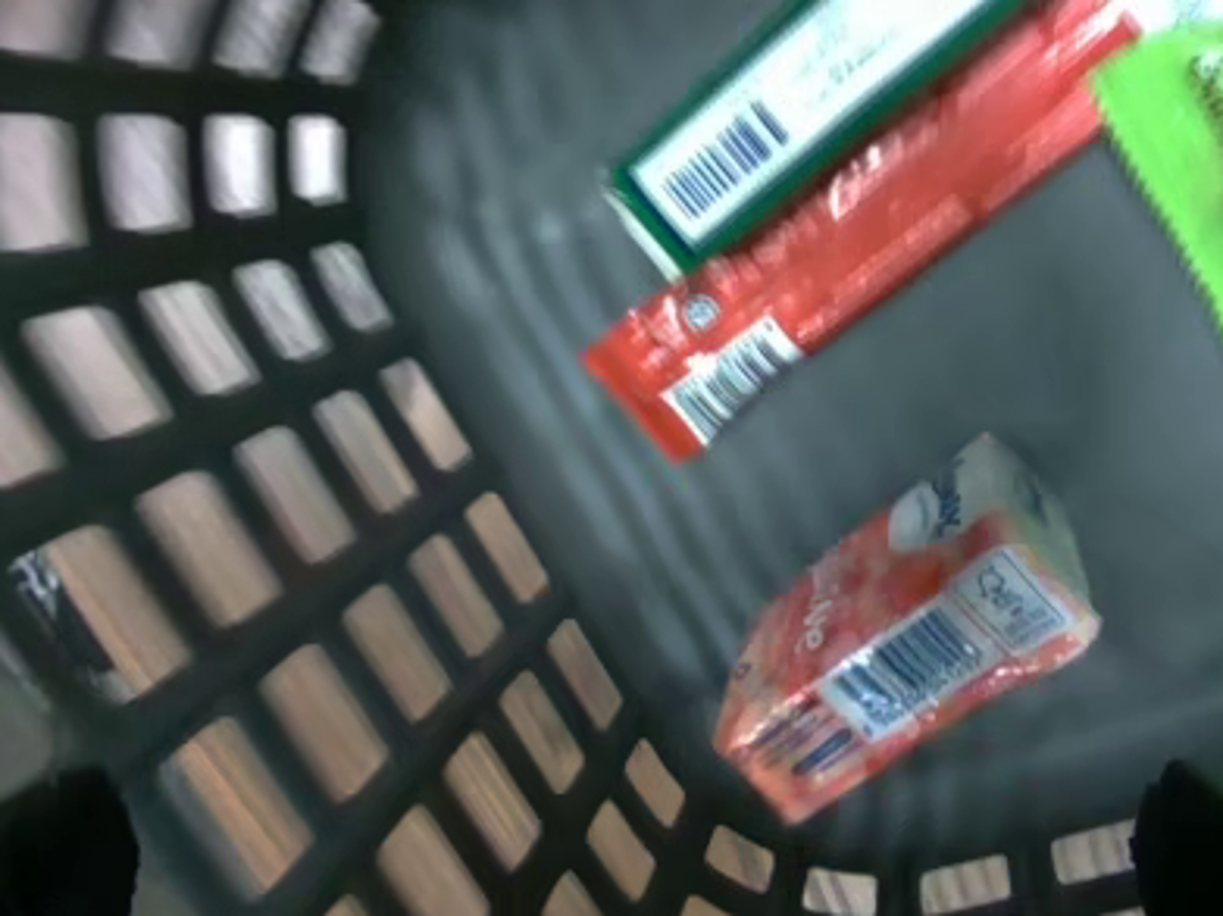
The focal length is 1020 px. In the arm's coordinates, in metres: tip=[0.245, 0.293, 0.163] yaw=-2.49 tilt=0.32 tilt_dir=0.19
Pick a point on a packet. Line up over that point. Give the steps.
Packet: at (933, 614)
Spot straight below the gripper: (820, 417)
Offset right in the image ~ 0.028 m
Offset up in the image ~ -0.019 m
Image right, in the arm's axes = (cos(yaw), sin(yaw)) = (cos(-2.49), sin(-2.49)) = (-0.795, -0.606)
Image up, in the arm's axes = (-sin(yaw), cos(yaw)) = (0.606, -0.795)
Move = offset right * image right + offset up * image up = 0.028 * (-0.795, -0.606) + (-0.019) * (0.606, -0.795) = (-0.034, -0.002) m
Goal = tip + move = (0.245, 0.293) + (-0.034, -0.002) = (0.211, 0.291) m
Distance to move = sqrt((-0.034)**2 + (-0.002)**2) = 0.034 m
Lined up already (within 0.02 m)? 0.034 >= 0.02, so no
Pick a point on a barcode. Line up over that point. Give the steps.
Barcode: at (711, 395)
Spot straight below the gripper: (820, 417)
Offset right in the image ~ -0.023 m
Offset up in the image ~ 0.004 m
Image right, in the arm's axes = (cos(yaw), sin(yaw)) = (cos(-2.49), sin(-2.49)) = (-0.795, -0.606)
Image up, in the arm's axes = (-sin(yaw), cos(yaw)) = (0.606, -0.795)
Move = offset right * image right + offset up * image up = -0.023 * (-0.795, -0.606) + 0.004 * (0.606, -0.795) = (0.021, 0.011) m
Goal = tip + move = (0.245, 0.293) + (0.021, 0.011) = (0.266, 0.304) m
Distance to move = sqrt(0.021**2 + 0.011**2) = 0.024 m
Lined up already (within 0.02 m)? 0.024 >= 0.02, so no
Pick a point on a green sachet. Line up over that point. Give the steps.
Green sachet: at (1212, 92)
Spot straight below the gripper: (820, 417)
Offset right in the image ~ 0.067 m
Offset up in the image ~ 0.070 m
Image right, in the arm's axes = (cos(yaw), sin(yaw)) = (cos(-2.49), sin(-2.49)) = (-0.795, -0.606)
Image up, in the arm's axes = (-sin(yaw), cos(yaw)) = (0.606, -0.795)
Move = offset right * image right + offset up * image up = 0.067 * (-0.795, -0.606) + 0.070 * (0.606, -0.795) = (-0.011, -0.096) m
Goal = tip + move = (0.245, 0.293) + (-0.011, -0.096) = (0.234, 0.197) m
Distance to move = sqrt((-0.011)**2 + (-0.096)**2) = 0.097 m
Lined up already (within 0.02 m)? 0.097 >= 0.02, so no
